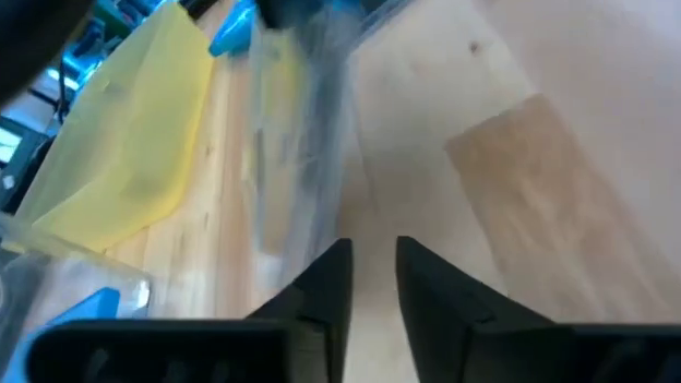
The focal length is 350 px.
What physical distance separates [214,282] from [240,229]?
0.038 metres

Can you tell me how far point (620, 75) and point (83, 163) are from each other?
1.654ft

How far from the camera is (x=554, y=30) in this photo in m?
0.167

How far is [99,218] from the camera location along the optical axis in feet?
0.963

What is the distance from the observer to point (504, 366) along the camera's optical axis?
0.153 ft

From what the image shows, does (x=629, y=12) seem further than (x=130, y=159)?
No

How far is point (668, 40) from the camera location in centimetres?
13.4

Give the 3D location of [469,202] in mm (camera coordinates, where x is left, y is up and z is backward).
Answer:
(-56, -5, -153)

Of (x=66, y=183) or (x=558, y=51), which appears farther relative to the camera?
(x=66, y=183)

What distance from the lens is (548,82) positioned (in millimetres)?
156

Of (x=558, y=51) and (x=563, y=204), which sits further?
(x=558, y=51)

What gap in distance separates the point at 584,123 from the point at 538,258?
0.191 ft

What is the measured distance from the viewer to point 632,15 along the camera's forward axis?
0.147 meters

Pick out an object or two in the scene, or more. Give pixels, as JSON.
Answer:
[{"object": "case", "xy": [309, 123]}]

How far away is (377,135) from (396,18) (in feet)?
0.334

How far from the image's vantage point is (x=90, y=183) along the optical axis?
25.8 centimetres

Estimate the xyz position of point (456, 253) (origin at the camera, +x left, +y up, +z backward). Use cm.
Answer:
(-4.8, -2.6, -14.6)

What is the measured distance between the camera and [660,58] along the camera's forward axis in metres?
0.133
